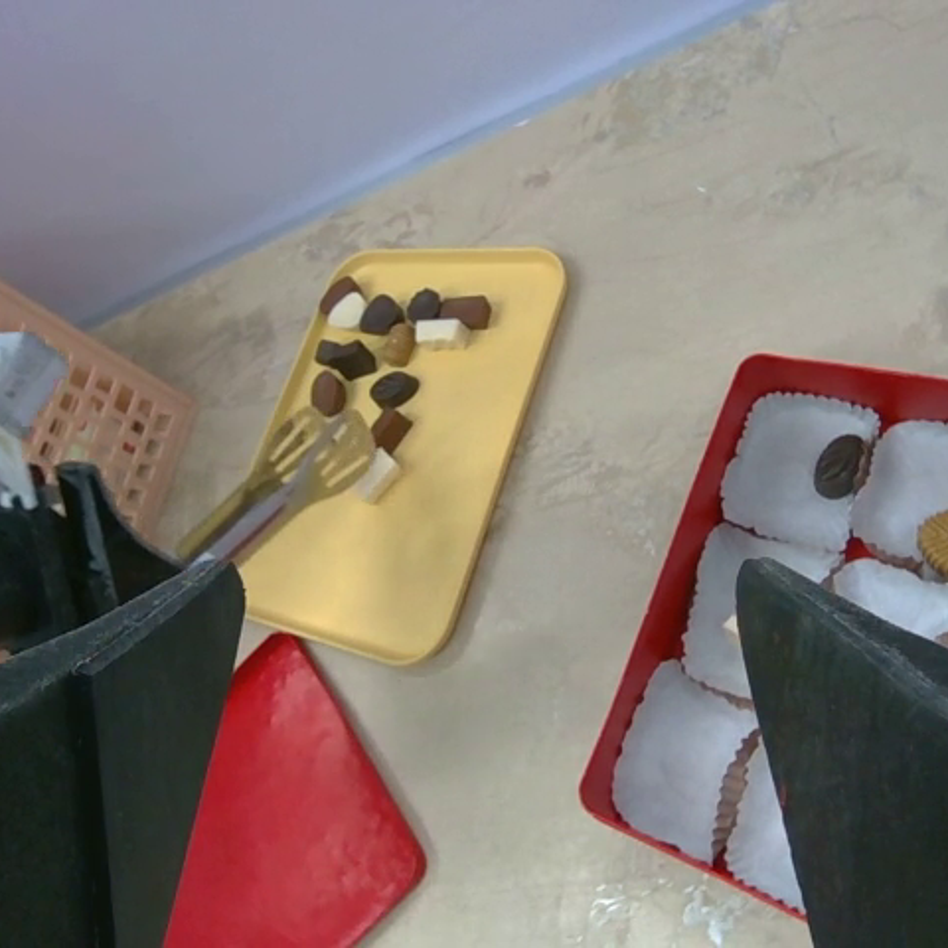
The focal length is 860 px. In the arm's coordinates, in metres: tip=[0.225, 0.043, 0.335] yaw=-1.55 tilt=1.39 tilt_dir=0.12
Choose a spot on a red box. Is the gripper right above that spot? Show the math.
Red box: at (907, 395)
Going straight down, the gripper lands at: (811, 793)
Gap right in the image ≈ 0.082 m
Gap up in the image ≈ 0.182 m
Image right, in the arm's axes = (cos(yaw), sin(yaw)) = (cos(-1.55), sin(-1.55)) = (0.021, -1.000)
Image up, in the arm's axes = (-sin(yaw), cos(yaw)) = (1.000, 0.021)
Move = gap right × image right + gap up × image up = 0.082 × (0.021, -1.000) + 0.182 × (1.000, 0.021) = (0.184, -0.078) m
Target = tip + move = (0.225, 0.043) + (0.184, -0.078) = (0.409, -0.035) m
Distance to move = √(0.184² + (-0.078)²) = 0.200 m
Lined up (within 0.02 m)? 0.200 ≥ 0.02, so no
